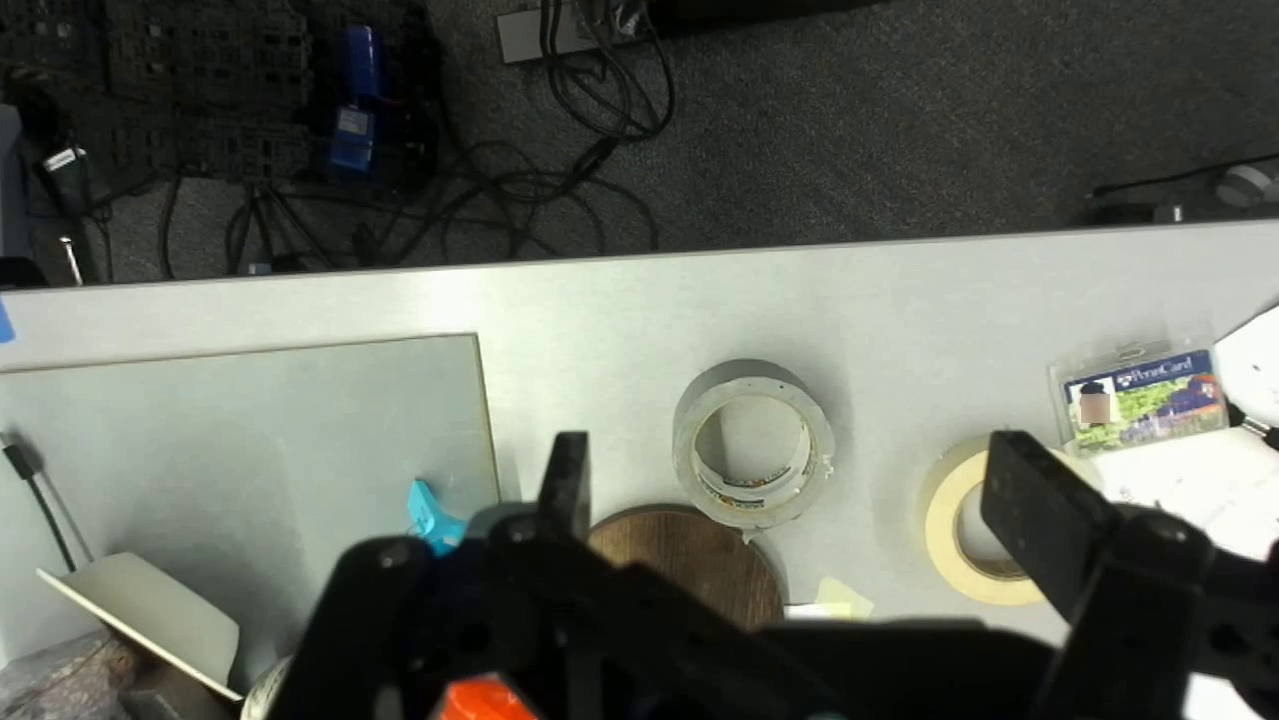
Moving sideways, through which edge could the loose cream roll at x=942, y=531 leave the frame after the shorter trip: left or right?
Right.
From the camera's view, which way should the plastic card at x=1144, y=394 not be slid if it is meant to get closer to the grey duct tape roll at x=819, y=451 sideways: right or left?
Right.
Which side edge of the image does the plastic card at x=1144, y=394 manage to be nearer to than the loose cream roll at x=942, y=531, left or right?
Right.
